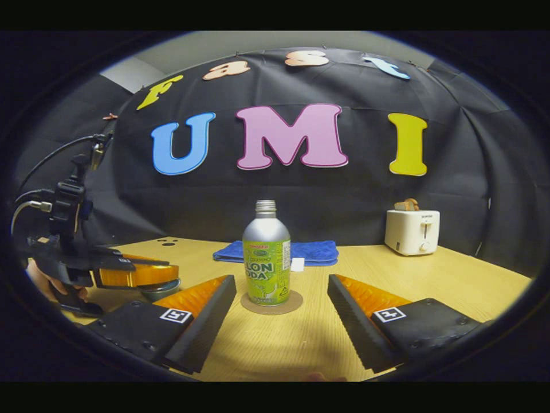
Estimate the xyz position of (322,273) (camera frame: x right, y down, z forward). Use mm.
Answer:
(103, 164, 361)

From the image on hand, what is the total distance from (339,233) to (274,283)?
39.8 centimetres

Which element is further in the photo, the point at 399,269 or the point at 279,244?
the point at 399,269

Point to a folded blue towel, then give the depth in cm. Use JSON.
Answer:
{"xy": [309, 251], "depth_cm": 47.7}

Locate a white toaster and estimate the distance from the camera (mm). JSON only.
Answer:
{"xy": [412, 231], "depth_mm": 373}

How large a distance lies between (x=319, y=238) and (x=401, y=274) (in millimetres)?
313

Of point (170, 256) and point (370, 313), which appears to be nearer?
point (370, 313)

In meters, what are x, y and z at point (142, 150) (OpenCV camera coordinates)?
(-0.557, -0.268, 0.583)

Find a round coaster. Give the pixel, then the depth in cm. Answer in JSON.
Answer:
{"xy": [273, 309], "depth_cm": 22.7}

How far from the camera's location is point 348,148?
1.672 ft

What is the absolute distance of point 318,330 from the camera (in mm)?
171

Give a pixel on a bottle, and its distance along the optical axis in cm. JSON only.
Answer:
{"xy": [266, 252], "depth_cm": 21.8}

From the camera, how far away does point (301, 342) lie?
0.151m

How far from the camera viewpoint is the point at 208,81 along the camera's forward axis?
1.818 feet

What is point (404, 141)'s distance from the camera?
463mm

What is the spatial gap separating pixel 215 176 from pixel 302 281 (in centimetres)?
47.4

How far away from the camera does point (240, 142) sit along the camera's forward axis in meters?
0.565

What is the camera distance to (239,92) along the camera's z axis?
1.768 ft

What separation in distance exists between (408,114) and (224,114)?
66.3 centimetres

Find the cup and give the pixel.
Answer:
(161, 290)

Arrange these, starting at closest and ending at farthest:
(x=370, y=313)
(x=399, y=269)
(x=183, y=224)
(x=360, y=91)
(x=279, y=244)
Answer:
1. (x=370, y=313)
2. (x=279, y=244)
3. (x=399, y=269)
4. (x=360, y=91)
5. (x=183, y=224)

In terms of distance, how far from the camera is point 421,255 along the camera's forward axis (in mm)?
373
